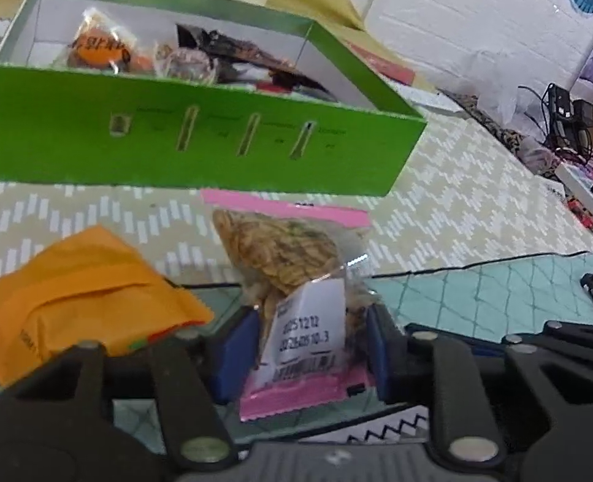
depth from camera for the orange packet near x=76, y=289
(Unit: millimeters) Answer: 155 mm.
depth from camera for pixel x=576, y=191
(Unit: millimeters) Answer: 803 mm.
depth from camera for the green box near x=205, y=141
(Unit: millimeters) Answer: 248 mm.
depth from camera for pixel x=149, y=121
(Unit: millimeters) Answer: 225 mm.
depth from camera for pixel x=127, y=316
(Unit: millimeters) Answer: 162 mm.
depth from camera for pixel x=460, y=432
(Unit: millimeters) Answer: 64 mm.
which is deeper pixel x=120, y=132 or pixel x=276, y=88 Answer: The farther one is pixel x=276, y=88.
